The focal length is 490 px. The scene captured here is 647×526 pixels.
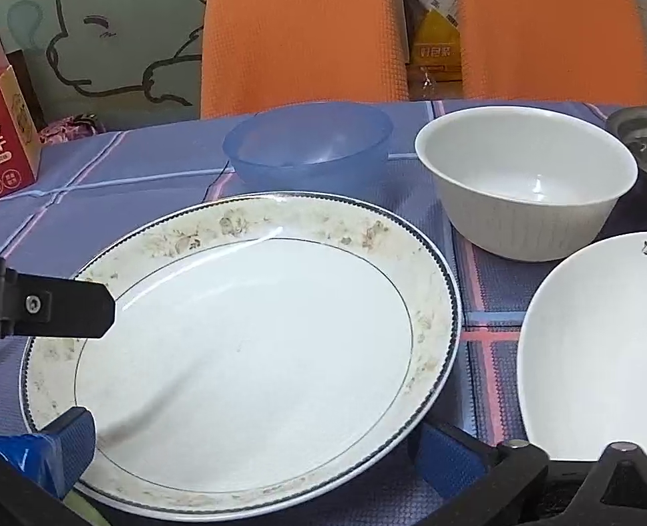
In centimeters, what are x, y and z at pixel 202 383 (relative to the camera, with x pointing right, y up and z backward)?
(-4.8, -4.8, -19.0)

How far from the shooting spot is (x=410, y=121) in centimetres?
38.5

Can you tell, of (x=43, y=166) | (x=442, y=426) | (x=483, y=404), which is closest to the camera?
(x=442, y=426)

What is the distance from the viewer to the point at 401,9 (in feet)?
3.319

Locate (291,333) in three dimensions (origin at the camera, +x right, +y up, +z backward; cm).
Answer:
(-1.3, -2.9, -20.7)

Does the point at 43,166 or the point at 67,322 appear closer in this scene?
the point at 67,322

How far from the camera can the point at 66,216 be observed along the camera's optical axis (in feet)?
1.093

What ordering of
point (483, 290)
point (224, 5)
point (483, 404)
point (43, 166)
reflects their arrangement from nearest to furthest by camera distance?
point (483, 404) < point (483, 290) < point (43, 166) < point (224, 5)

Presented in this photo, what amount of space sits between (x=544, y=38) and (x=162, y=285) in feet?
2.587

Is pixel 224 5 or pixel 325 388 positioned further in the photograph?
pixel 224 5

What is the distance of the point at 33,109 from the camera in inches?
55.53

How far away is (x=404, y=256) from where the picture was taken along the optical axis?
0.689 ft

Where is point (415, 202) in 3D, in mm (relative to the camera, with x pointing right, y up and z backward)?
(54, 35, -286)

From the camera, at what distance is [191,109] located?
146.6cm

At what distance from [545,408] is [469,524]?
3.54 inches

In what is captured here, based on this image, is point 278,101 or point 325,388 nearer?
point 325,388

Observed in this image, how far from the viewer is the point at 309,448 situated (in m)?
0.159

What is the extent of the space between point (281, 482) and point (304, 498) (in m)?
0.040

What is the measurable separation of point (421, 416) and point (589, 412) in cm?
7.8

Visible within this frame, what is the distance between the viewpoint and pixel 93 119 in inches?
56.11

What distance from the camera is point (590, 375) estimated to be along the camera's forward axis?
0.164 metres

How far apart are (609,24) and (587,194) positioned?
2.320 feet

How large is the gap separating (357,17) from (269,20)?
0.153 metres
